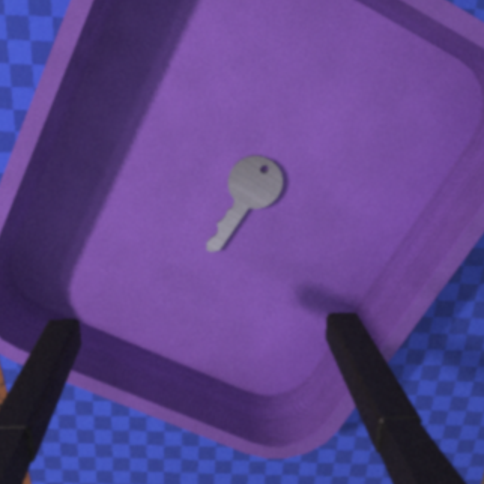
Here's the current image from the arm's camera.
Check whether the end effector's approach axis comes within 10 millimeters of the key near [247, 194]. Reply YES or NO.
NO
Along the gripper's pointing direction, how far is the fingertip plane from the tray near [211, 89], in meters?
0.090 meters or so.
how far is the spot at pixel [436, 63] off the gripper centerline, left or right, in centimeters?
Approximately 9.9 centimeters right.
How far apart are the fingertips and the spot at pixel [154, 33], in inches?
Approximately 4.8 inches.
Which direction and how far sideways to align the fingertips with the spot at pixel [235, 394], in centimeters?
Looks like 1.7 centimeters right.
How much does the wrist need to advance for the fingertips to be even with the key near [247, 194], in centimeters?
8.7 centimeters forward.
